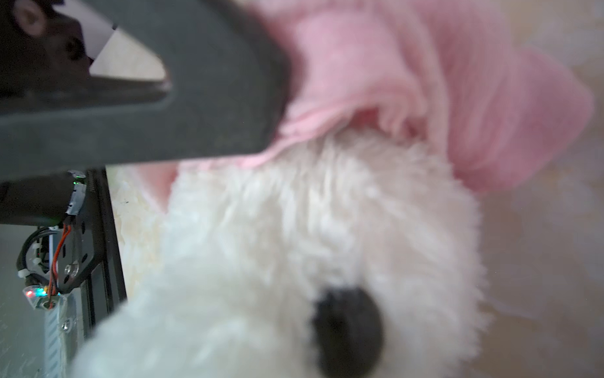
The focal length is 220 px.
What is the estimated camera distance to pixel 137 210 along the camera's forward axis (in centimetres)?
21.9

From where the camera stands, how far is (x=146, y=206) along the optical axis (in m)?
0.214

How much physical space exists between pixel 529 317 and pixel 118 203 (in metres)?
0.329

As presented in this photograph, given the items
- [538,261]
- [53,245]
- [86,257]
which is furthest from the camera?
[53,245]

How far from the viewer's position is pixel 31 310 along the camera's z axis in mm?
259

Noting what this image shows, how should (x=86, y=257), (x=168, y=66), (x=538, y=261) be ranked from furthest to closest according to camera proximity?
(x=86, y=257) → (x=538, y=261) → (x=168, y=66)

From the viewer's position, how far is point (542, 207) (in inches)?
3.84

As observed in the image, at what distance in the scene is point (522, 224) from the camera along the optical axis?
0.099 m

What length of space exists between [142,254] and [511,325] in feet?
0.841

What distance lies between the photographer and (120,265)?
0.697ft

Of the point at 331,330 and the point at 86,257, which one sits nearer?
the point at 331,330

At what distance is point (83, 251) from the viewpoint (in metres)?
0.225

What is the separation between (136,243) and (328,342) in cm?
23.1

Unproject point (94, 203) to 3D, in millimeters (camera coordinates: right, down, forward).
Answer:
(-241, 15, 245)

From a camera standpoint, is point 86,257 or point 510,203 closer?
point 510,203

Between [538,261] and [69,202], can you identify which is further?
[69,202]

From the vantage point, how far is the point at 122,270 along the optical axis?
0.210 m

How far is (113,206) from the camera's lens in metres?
0.239

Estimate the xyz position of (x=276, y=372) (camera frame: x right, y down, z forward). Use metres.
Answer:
(-0.005, 0.033, 0.044)

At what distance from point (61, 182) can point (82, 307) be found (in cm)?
13.0

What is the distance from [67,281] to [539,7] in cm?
42.3

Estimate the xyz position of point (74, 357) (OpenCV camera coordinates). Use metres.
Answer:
(-0.212, 0.147, 0.203)

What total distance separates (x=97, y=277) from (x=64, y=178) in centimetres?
11.7
